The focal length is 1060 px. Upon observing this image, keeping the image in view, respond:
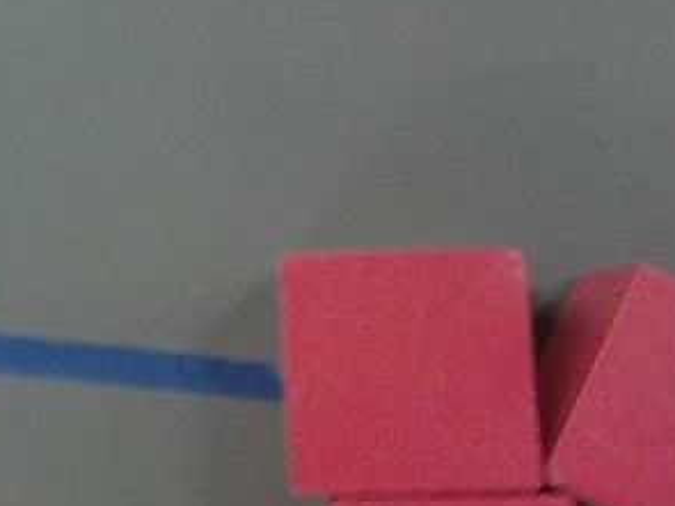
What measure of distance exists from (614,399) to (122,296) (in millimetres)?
121

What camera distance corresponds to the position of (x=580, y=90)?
0.274 m

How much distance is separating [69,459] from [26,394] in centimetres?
1.9

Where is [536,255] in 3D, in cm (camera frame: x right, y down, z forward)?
(5.0, 0.0, 27.1)

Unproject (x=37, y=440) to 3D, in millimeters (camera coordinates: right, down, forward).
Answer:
(-75, 47, 263)

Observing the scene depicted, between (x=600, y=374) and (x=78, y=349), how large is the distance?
126 mm

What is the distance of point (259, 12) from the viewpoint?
10.71 inches

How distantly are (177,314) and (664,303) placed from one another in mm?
116

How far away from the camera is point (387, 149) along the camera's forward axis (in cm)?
27.1

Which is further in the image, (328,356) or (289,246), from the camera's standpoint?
(289,246)

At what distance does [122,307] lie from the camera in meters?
0.266

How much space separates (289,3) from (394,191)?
0.056 meters

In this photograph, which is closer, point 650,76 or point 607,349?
point 607,349

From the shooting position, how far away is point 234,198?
269 millimetres

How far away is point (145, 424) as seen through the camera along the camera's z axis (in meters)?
0.264

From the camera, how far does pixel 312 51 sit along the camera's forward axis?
0.272m

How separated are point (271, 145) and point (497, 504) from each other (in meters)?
0.106

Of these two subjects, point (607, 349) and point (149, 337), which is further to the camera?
point (149, 337)

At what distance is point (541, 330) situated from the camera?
10.56 inches

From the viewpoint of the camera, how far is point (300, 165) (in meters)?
0.270

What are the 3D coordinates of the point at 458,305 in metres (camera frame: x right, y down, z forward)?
(0.025, 0.011, 0.220)
